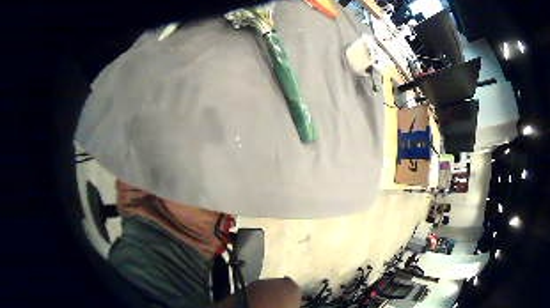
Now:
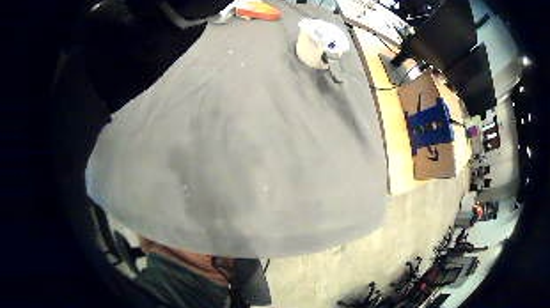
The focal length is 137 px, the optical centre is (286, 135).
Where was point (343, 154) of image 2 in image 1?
[361, 145]
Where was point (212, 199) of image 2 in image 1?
[264, 156]
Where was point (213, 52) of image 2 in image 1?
[282, 21]
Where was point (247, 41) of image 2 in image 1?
[311, 26]
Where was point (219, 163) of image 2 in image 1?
[278, 124]
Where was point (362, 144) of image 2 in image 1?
[375, 142]
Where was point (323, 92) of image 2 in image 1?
[358, 94]
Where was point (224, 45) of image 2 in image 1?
[292, 20]
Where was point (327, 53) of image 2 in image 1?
[373, 67]
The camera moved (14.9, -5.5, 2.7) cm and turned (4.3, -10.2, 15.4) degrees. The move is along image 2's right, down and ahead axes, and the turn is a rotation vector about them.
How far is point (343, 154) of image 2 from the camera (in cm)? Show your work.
Same point in image 1: (361, 145)
Lens distortion: too large to triangulate
Depth by eye ≈ 28.4 cm
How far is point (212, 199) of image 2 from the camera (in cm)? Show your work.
Same point in image 1: (264, 156)
Lens distortion: too large to triangulate
Depth by eye ≈ 21.1 cm
